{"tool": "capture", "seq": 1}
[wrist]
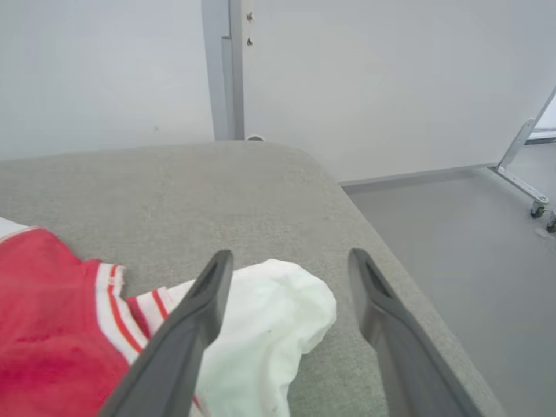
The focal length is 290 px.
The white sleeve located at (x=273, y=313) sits seventeen centimetres from the camera.
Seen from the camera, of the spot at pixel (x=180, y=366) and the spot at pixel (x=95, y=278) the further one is the spot at pixel (x=95, y=278).
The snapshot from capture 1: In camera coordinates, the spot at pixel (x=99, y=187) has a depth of twenty-nine centimetres.
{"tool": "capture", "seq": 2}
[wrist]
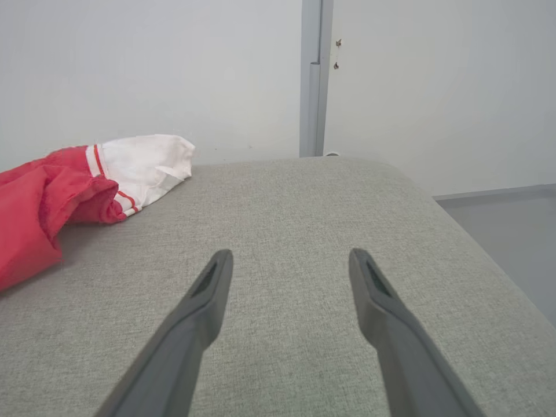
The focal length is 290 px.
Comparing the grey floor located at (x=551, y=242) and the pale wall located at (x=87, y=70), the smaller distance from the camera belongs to the pale wall.
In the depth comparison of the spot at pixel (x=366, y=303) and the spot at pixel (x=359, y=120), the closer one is the spot at pixel (x=366, y=303).
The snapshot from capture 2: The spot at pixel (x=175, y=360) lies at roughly seven centimetres from the camera.
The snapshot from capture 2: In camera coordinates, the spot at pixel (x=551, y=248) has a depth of eighty-five centimetres.
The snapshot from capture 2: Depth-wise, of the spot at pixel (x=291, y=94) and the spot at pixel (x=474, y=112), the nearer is the spot at pixel (x=291, y=94).
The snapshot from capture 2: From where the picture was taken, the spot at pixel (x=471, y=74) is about sixty-three centimetres away.
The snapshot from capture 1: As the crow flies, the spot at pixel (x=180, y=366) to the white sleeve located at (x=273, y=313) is eleven centimetres.
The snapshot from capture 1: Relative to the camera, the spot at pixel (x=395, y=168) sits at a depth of ninety centimetres.
